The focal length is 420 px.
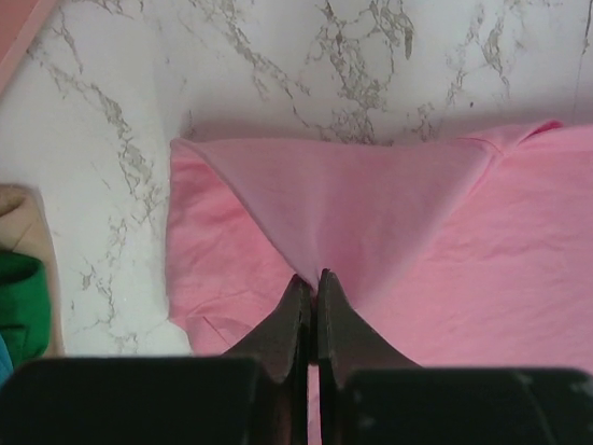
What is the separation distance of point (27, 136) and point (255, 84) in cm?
14.9

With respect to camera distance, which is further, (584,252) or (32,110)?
(584,252)

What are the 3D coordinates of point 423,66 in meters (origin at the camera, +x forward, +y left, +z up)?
(0.289, -0.088, 0.108)

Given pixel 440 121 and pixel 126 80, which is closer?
pixel 126 80

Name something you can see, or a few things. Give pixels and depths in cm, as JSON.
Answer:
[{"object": "pink cloth", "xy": [507, 239], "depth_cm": 32.6}]

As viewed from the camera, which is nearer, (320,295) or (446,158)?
(320,295)

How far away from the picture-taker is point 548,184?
316mm

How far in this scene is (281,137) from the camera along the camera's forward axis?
292 mm

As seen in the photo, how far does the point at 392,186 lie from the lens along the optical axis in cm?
27.1

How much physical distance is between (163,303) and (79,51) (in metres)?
0.176

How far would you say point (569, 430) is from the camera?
29mm

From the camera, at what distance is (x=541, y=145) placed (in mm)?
302

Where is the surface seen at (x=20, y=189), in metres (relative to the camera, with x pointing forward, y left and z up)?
(0.285, 0.180, 0.022)

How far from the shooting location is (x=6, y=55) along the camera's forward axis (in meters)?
0.242

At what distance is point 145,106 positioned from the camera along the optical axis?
0.917 ft

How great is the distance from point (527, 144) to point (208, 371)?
1.067 ft

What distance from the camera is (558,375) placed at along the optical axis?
0.032m

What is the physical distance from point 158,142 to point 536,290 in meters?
0.319
